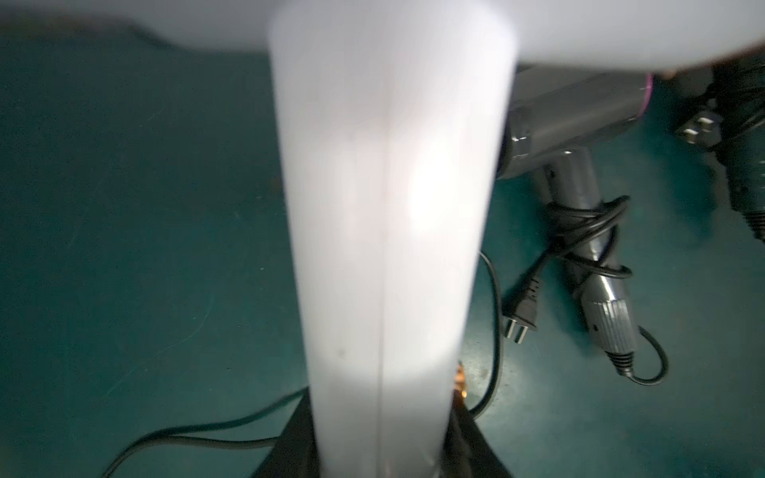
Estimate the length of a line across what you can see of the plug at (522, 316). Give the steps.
Actual span ≈ 5.6 cm
Edge pixels: (518, 343), (530, 278)
Apparent span = sqrt((530 - 518)^2 + (343 - 278)^2) = 66 px
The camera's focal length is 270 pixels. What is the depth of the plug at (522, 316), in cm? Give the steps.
Depth = focal length * actual span / apparent span = 270 * 5.6 / 66 = 22.9 cm
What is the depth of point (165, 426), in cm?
21.3
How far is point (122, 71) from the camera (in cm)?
21.6
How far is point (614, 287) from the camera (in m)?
0.213
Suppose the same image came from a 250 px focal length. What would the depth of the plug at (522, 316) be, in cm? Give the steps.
Depth = focal length * actual span / apparent span = 250 * 5.6 / 66 = 21.2 cm
